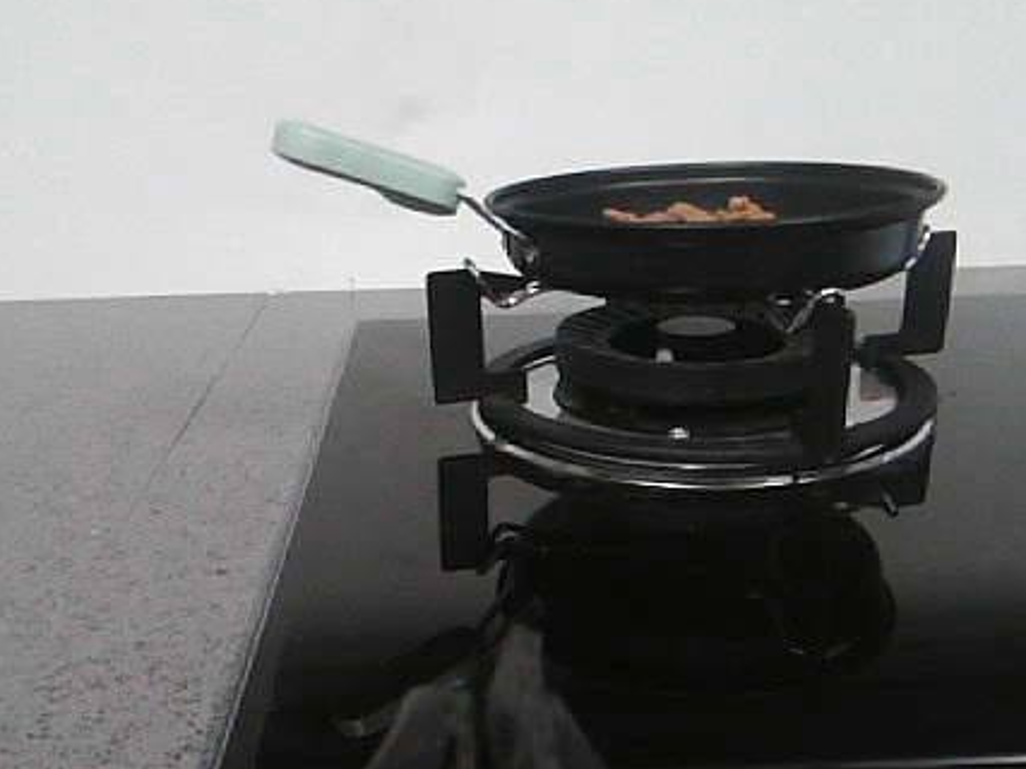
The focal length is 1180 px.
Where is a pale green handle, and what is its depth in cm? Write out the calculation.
Position in the image: (366, 164)
Endpoints: (272, 136), (468, 202)
Span in pixels = √((468 - 272)² + (202 - 136)²) = 207 px
Physical span ≈ 6.7 cm
Distance from the camera = focal length × physical span / span in pixels = 1180 × 6.7 / 207 = 38.2 cm
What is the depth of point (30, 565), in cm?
36.7
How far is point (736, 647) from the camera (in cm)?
29.8
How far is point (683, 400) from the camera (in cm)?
40.9
